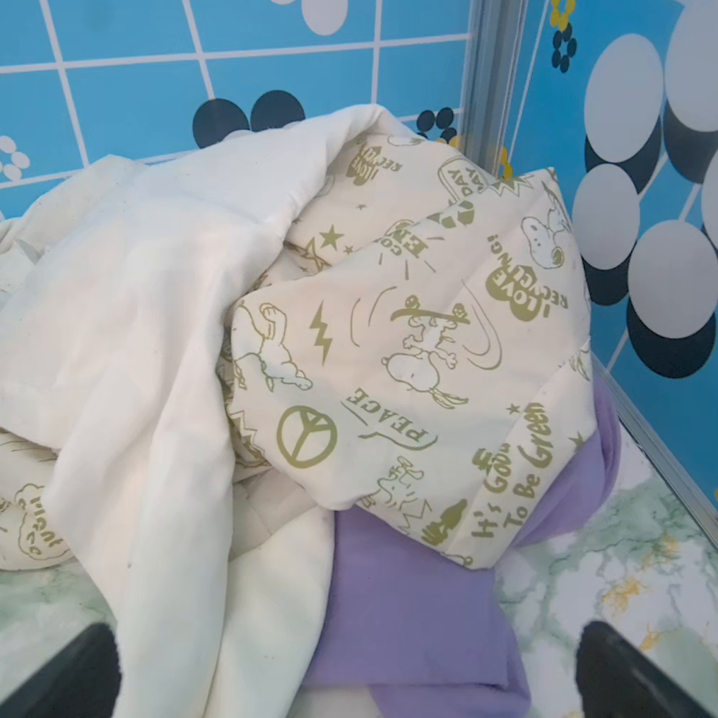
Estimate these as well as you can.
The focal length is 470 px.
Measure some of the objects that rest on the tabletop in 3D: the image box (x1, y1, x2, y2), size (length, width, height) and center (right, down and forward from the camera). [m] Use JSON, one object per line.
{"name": "beige printed cloth", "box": [219, 136, 596, 568], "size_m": [0.223, 0.184, 0.124], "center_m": [0.038, -0.001, 0.293]}

